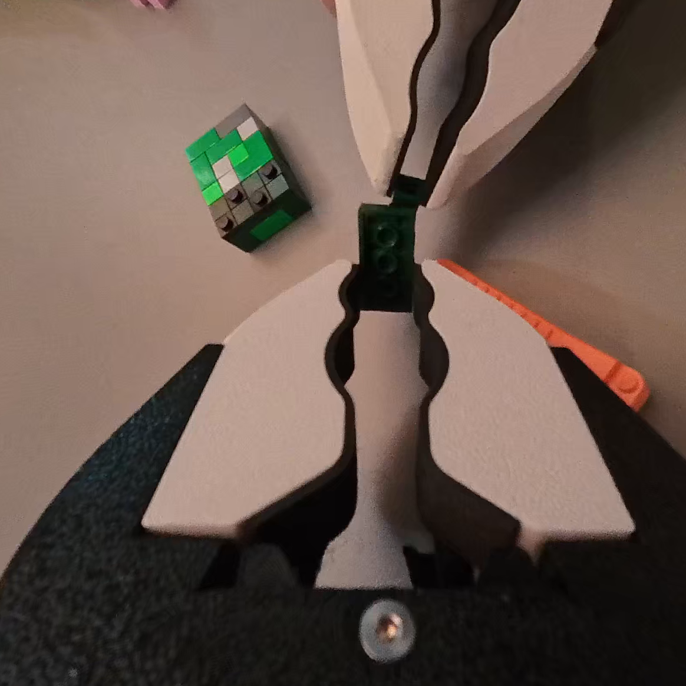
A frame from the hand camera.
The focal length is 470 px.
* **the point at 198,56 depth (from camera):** 22.5 centimeters.
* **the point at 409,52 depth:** 10.6 centimeters.
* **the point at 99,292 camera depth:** 22.3 centimeters.
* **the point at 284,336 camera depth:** 9.9 centimeters.
